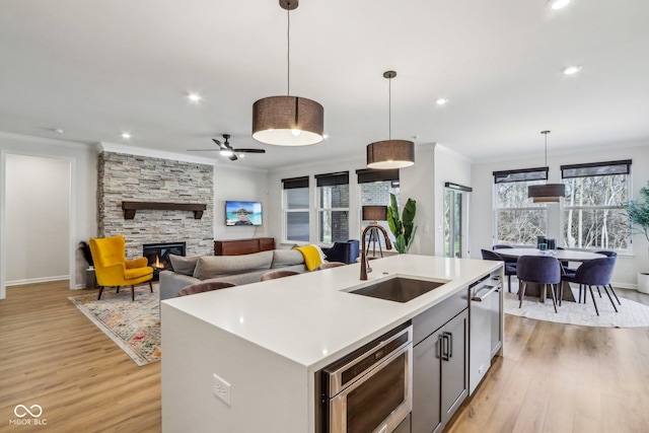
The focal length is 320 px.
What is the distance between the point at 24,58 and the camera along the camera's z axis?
2.71 metres

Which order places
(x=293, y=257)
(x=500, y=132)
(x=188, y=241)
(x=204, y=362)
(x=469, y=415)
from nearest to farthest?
(x=204, y=362)
(x=469, y=415)
(x=293, y=257)
(x=500, y=132)
(x=188, y=241)

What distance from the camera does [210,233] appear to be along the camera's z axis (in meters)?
7.34

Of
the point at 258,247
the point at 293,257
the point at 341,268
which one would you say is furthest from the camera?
the point at 258,247

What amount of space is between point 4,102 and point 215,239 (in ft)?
15.4

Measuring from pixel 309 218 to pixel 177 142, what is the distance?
11.8ft

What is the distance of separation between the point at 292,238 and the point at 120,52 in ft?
21.0

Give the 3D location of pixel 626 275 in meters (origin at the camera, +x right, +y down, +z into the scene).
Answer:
(5.52, 1.08, 5.77)

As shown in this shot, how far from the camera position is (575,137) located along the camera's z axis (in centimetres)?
521

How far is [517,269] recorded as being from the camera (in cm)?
461

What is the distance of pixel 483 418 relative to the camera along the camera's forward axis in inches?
82.6

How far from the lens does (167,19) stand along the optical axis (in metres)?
2.19

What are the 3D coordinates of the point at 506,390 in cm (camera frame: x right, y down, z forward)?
(140, 134, 243)

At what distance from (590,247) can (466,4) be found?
20.4 feet

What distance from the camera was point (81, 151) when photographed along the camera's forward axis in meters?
5.83

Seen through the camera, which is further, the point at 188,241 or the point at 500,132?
the point at 188,241

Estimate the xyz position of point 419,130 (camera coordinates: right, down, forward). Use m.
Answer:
(1.47, -1.34, 4.89)

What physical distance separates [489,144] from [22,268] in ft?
31.0

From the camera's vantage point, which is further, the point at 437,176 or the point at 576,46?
the point at 437,176

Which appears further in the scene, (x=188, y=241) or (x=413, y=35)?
(x=188, y=241)

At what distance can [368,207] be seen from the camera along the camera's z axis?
219 inches

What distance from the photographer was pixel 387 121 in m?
4.45

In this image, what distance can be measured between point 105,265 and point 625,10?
6.58m
